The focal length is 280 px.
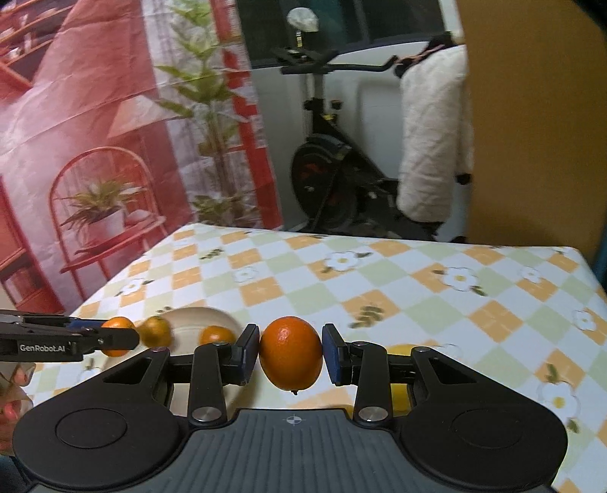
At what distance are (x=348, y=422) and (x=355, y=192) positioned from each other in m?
1.241

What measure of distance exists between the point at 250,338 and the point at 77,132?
1.018 meters

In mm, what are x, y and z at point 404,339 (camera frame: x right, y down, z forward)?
(122, 79, 282)

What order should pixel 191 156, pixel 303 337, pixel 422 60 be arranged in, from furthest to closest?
pixel 191 156 > pixel 422 60 > pixel 303 337

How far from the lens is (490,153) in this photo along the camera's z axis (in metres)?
0.416

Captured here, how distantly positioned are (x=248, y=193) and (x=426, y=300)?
0.977 meters

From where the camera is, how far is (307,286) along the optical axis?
40.0 cm

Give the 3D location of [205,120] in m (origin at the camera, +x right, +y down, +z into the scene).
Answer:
(-0.331, -0.557, 0.943)

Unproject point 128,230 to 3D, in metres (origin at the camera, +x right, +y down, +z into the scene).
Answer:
(-0.608, -0.133, 0.923)

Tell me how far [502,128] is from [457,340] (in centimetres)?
41.0

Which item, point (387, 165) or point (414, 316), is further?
point (387, 165)

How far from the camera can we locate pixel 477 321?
272 millimetres

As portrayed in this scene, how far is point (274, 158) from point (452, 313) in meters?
1.430

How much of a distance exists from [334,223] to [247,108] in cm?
69.9

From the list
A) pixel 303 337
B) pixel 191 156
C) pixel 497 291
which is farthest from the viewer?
pixel 191 156

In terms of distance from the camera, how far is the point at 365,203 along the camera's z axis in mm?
1241

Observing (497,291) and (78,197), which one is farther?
(78,197)

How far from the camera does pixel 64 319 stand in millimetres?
203

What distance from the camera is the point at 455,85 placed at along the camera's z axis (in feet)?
1.622

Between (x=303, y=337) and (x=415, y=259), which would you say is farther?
(x=415, y=259)

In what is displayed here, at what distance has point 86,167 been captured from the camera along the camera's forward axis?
0.741 meters

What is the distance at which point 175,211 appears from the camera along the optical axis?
1015 millimetres

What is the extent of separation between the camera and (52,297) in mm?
779
